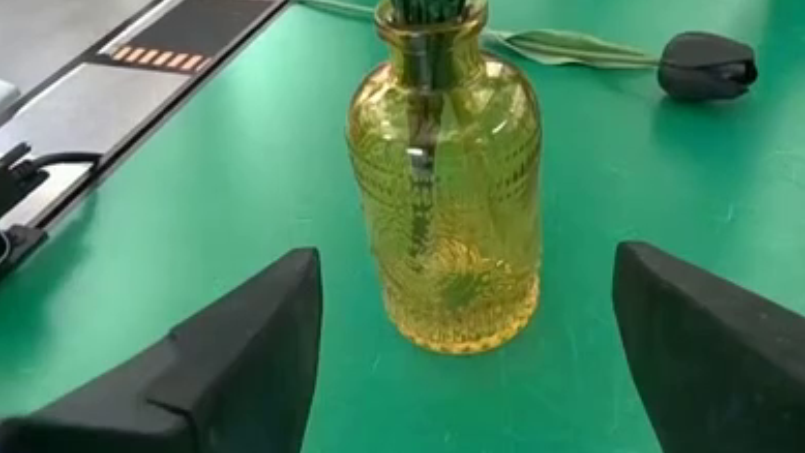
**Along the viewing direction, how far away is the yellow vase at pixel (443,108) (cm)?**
19.2 centimetres

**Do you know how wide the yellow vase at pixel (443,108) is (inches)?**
2.3 inches

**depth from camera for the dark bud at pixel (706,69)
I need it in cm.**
32.9 centimetres

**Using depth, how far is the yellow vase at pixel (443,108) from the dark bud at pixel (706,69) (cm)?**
19.8 centimetres

